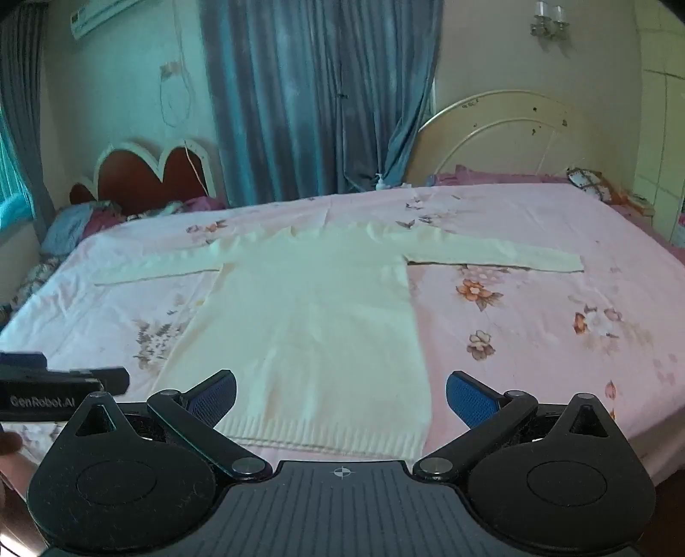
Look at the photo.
Q1. Is the spot at pixel 330,35 or is the spot at pixel 489,250 the farther one from the camera? Answer in a sentence.
A1. The spot at pixel 330,35 is more distant.

Q2. Which is closer: the spot at pixel 494,433, the spot at pixel 342,85? Answer in a sentence.
A2. The spot at pixel 494,433 is the nearer one.

Q3. Depth comparison between the spot at pixel 454,184 and the spot at pixel 451,300: which is farther? Tell me briefly.
A3. The spot at pixel 454,184, I'd say.

Q4. Camera distance of the spot at pixel 300,402 (millimeters)? Tell me briefly.
A4. 332 mm or so.

